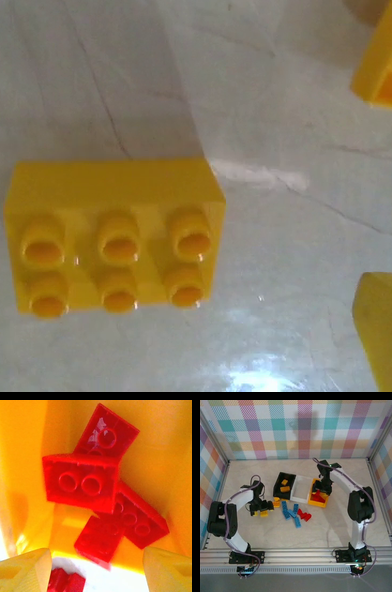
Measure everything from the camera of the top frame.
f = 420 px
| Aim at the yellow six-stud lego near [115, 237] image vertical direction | Up |
